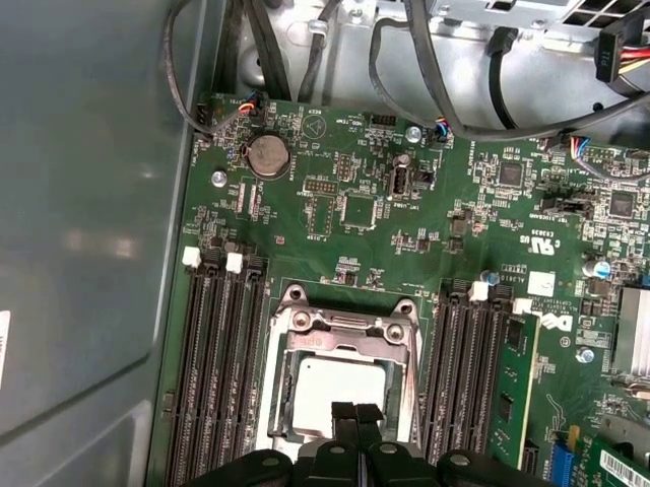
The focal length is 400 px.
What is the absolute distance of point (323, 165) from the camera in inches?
8.02

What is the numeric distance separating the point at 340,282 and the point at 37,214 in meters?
0.131

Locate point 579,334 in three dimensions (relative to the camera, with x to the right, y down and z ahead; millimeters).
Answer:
(129, 43, 201)

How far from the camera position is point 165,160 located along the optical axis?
0.183 m

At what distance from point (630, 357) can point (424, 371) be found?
0.097 m

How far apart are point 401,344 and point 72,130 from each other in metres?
0.159

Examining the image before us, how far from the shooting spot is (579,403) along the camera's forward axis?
0.201 meters

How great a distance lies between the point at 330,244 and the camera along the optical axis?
0.203 meters

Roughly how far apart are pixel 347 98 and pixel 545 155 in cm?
10.7

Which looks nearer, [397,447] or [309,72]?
[397,447]

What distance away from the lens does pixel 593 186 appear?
20.2cm

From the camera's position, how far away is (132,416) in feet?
0.622

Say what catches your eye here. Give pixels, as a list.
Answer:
- cpu (340, 397)

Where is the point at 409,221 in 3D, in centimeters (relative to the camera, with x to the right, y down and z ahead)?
(4.3, -1.4, 20.3)

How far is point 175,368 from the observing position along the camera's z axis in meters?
0.201

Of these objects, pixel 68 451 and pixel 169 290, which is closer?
pixel 68 451

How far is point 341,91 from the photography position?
21.9 centimetres

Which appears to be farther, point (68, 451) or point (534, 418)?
point (534, 418)
